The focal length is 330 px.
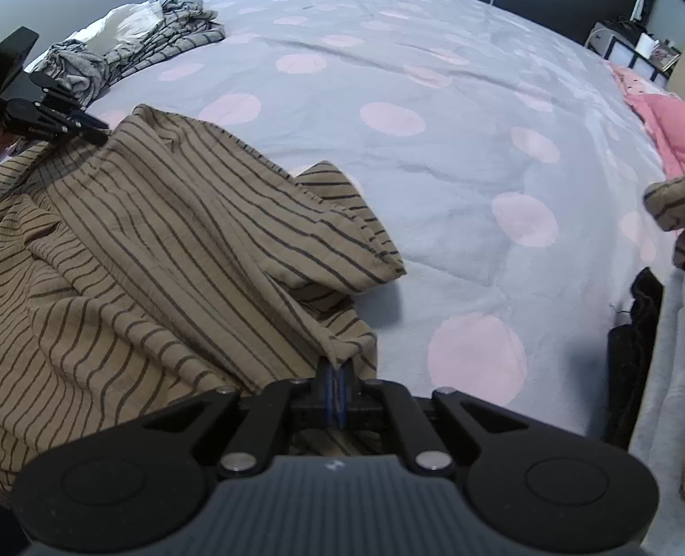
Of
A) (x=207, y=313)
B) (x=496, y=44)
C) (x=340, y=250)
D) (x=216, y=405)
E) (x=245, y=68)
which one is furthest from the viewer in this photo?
(x=496, y=44)

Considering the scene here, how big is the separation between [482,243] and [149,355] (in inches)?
9.64

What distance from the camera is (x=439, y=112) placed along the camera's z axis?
35.1 cm

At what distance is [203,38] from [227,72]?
174 millimetres

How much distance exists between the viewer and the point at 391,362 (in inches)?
7.97

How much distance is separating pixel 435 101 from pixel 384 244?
0.922 feet

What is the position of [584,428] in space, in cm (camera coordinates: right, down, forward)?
(17.8, 10.9, 17.8)

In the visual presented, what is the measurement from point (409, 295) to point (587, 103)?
2.001 ft

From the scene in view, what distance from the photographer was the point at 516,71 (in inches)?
18.65

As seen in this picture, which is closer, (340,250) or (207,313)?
(207,313)

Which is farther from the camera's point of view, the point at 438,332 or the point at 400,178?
the point at 400,178

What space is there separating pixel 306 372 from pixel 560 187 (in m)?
0.334

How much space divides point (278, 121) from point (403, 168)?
14.3cm

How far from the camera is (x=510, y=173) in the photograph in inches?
11.98

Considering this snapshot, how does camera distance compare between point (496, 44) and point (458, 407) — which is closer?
point (458, 407)

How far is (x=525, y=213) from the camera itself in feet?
0.906

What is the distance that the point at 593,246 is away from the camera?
0.264 meters

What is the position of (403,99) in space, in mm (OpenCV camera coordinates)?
(74, -217, 360)

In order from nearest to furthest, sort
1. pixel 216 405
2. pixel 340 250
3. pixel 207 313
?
pixel 216 405 < pixel 207 313 < pixel 340 250

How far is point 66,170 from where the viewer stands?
0.808 ft

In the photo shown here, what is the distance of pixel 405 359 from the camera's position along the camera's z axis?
204mm

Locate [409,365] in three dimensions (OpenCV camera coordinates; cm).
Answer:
(4.2, 5.5, 20.2)

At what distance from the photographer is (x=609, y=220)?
28.7cm
